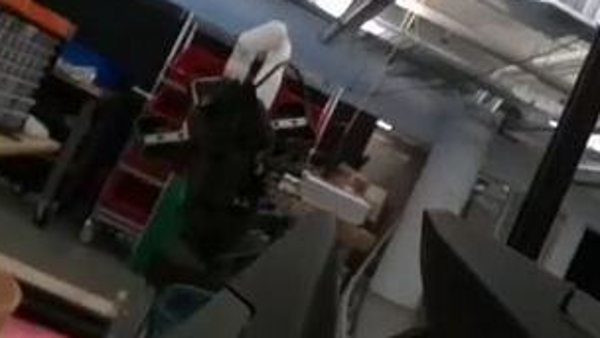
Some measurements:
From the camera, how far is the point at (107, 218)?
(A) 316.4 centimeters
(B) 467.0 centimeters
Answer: B
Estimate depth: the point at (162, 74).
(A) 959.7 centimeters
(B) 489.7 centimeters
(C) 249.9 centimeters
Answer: B
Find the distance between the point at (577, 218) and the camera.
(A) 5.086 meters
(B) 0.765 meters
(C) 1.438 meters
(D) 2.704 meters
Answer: A
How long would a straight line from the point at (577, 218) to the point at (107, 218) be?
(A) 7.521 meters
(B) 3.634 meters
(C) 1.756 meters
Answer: B
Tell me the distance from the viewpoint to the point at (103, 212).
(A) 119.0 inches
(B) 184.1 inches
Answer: B
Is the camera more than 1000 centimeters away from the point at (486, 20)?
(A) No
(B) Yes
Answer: A
